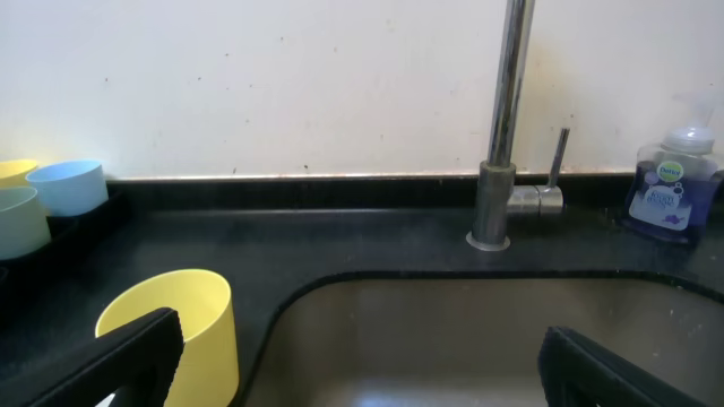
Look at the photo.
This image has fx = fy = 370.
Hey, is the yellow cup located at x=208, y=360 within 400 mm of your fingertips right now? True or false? True.
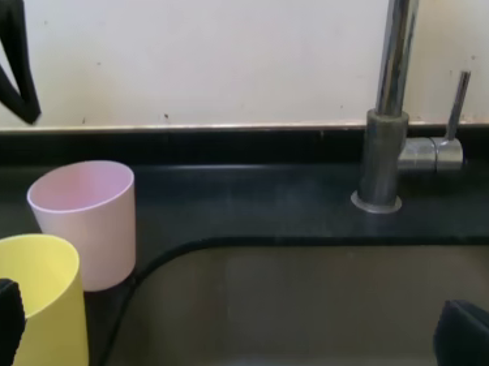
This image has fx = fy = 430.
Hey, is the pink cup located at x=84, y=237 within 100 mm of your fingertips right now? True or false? False.
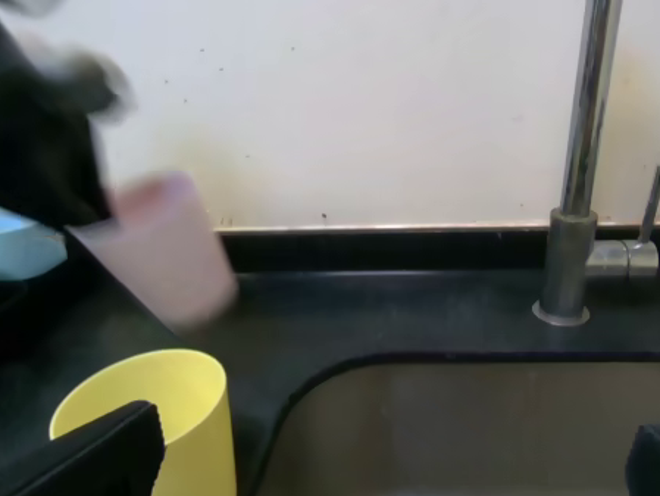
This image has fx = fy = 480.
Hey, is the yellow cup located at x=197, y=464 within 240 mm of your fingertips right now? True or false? True.
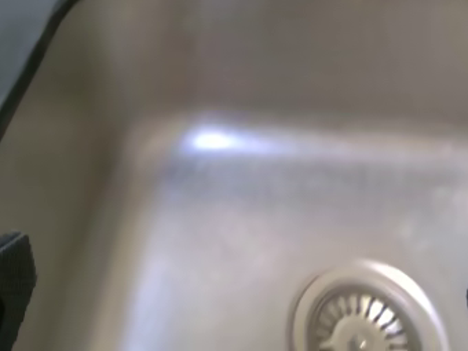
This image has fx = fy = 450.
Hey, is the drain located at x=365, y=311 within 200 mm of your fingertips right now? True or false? False.
